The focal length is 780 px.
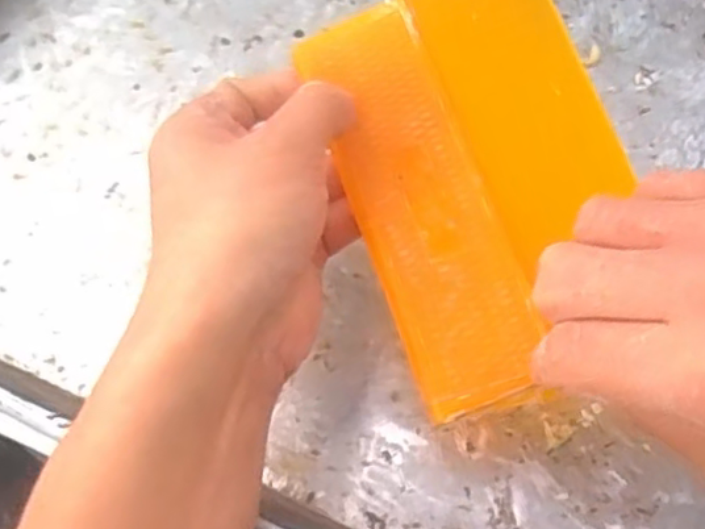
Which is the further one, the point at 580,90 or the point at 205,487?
the point at 580,90

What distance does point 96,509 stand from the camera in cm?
23.7

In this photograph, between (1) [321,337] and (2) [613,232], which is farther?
(1) [321,337]

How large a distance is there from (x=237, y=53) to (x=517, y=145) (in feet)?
0.675

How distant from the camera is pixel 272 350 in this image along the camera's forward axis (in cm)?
27.5

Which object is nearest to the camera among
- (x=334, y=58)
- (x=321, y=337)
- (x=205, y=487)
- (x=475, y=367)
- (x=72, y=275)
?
(x=205, y=487)

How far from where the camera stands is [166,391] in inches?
9.67

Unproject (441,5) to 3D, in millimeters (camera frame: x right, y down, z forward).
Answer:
(38, -110, 324)

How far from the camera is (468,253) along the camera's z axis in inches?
11.80

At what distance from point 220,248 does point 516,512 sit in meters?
0.162

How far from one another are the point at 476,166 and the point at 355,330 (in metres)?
0.098

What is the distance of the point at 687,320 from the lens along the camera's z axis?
202 mm

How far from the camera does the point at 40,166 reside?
0.430 m

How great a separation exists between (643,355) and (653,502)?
123mm

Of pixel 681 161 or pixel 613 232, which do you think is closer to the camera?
pixel 613 232

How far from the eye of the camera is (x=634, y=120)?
391 millimetres

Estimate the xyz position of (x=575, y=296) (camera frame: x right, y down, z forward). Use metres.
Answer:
(0.067, 0.010, 0.227)

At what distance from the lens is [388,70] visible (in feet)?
1.046

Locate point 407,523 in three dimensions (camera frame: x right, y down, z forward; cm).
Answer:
(2.3, 10.5, 31.7)

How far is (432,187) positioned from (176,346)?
0.118 m

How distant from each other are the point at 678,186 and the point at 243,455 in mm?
169

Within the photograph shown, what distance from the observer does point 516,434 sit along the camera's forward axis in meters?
0.326

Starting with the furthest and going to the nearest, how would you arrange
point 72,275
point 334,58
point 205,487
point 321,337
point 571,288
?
1. point 72,275
2. point 321,337
3. point 334,58
4. point 205,487
5. point 571,288
